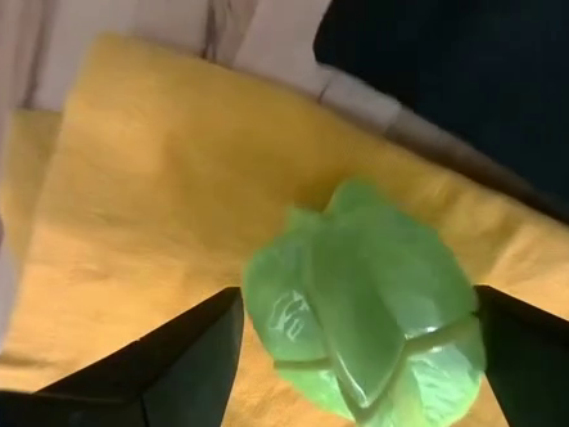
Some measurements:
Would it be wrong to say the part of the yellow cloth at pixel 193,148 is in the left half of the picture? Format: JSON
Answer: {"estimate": "no"}
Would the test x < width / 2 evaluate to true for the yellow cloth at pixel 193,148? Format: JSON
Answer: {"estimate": "yes"}
